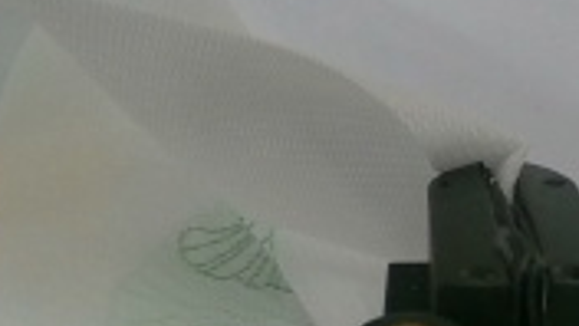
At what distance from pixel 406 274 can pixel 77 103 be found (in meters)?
0.151

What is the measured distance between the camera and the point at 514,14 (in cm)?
18.5

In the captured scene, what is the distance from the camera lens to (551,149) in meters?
0.160

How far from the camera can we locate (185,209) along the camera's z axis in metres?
0.186

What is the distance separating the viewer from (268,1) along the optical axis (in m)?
0.217

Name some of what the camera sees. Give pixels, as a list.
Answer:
- mesh-like cloth (235, 169)

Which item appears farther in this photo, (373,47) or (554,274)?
(373,47)

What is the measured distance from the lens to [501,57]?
17.9 centimetres

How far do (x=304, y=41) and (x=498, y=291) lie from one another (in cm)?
13.7

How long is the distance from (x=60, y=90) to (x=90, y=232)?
51mm

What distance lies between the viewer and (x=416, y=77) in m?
0.184

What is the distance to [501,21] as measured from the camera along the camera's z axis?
0.608 feet

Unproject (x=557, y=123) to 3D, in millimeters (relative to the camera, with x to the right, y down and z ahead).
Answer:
(64, -10, 163)

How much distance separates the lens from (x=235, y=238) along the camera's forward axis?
17.7 centimetres

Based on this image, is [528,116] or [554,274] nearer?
[554,274]

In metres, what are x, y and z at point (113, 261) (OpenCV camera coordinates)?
(-0.041, 0.024, 0.185)

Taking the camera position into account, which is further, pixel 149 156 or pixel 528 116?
pixel 149 156

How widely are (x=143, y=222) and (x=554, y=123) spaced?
105 millimetres
